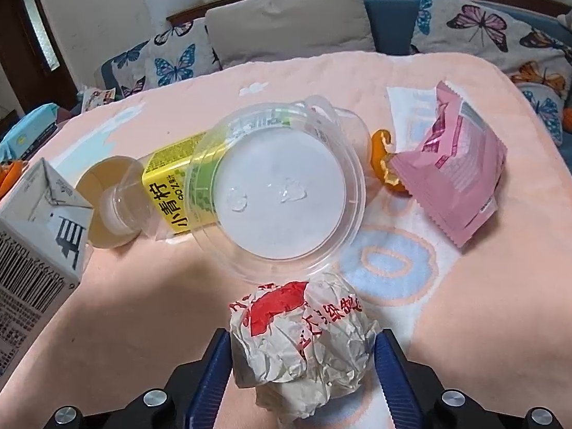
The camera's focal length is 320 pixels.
Which way would you flick the pink wrapper near (451, 168), right or left from the camera's view, to widen its gap to the yellow-labelled bottle near (172, 190)? -> right
If the image were mirrored left-to-right, which side would the yellow-labelled bottle near (172, 190) be on relative to the pink wrapper near (451, 168), right or left? -> right
First claim: the crumpled red-and-white paper wrapper near (301, 339) is closer to the camera than the yellow-labelled bottle near (172, 190). Second claim: the yellow-labelled bottle near (172, 190) is closer to the camera than the crumpled red-and-white paper wrapper near (301, 339). Which should be accepted, the second claim or the first claim? -> the first claim
A rangefinder aimed at the yellow-labelled bottle near (172, 190) accidentally measured the crumpled red-and-white paper wrapper near (301, 339) instead. Is the resulting reading for the yellow-labelled bottle near (172, 190) too high or too low? -> too low
